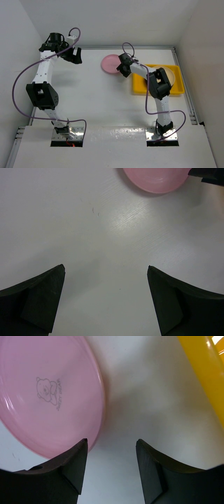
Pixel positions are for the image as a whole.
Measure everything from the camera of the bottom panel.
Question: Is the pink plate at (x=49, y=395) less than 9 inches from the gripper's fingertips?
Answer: yes

